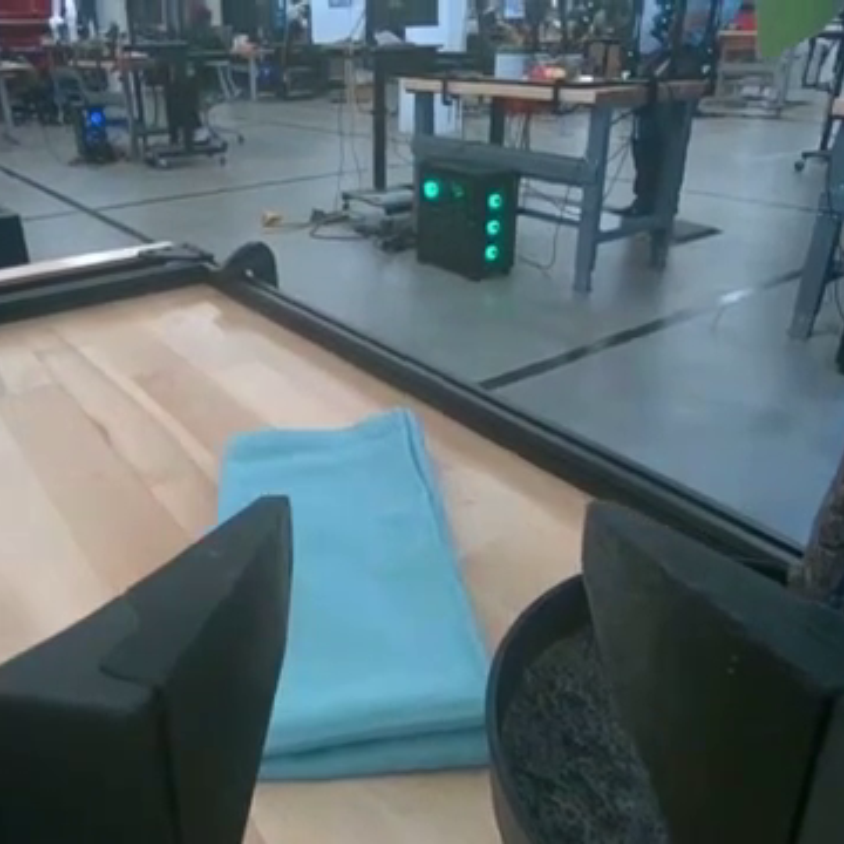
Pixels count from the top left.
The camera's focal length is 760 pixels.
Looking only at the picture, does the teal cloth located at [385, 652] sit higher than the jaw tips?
No.
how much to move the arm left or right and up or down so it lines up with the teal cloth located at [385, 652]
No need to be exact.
It needs 0.00m left and 0.14m down.
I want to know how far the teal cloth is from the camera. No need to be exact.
It's roughly 0.30m from the lens.
